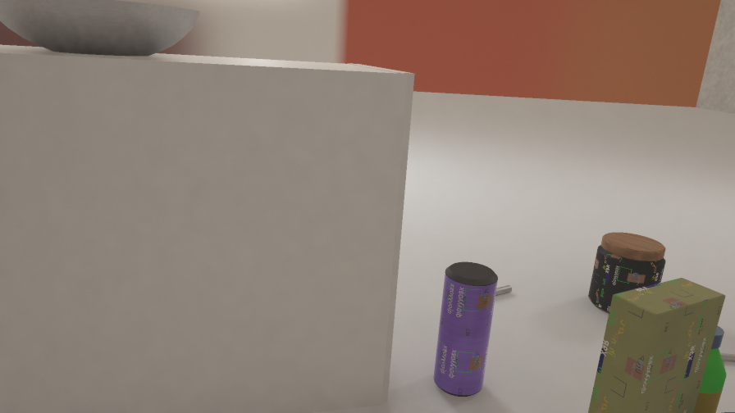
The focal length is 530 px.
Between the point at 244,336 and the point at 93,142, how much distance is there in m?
0.205

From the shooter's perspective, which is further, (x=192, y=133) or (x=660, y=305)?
(x=192, y=133)

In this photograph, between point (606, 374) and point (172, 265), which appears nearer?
point (606, 374)

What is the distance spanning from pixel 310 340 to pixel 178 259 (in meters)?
0.142

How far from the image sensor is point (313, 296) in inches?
18.84

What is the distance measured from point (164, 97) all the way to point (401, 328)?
16.59 inches

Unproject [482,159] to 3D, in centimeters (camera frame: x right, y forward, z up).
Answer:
(40.4, 185.0, 16.6)

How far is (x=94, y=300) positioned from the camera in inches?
16.95

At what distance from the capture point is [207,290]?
45.2 centimetres

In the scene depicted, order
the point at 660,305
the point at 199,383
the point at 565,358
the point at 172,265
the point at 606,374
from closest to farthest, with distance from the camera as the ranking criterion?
the point at 660,305 < the point at 606,374 < the point at 172,265 < the point at 199,383 < the point at 565,358

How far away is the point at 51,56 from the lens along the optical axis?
1.224 ft

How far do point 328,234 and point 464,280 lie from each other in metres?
0.147

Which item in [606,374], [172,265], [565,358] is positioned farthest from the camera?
[565,358]

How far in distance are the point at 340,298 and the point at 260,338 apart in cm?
8.0

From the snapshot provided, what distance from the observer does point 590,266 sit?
0.930 m

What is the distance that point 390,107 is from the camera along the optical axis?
0.445 metres

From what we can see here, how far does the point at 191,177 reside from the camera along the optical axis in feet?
1.382

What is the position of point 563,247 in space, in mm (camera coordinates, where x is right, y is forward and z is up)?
(377, 1017, -80)

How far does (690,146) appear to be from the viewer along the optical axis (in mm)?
2486

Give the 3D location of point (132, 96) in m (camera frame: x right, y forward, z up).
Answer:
(-0.175, 0.393, 0.082)

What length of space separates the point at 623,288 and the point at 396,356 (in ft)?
1.140

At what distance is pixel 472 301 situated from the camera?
51.7cm
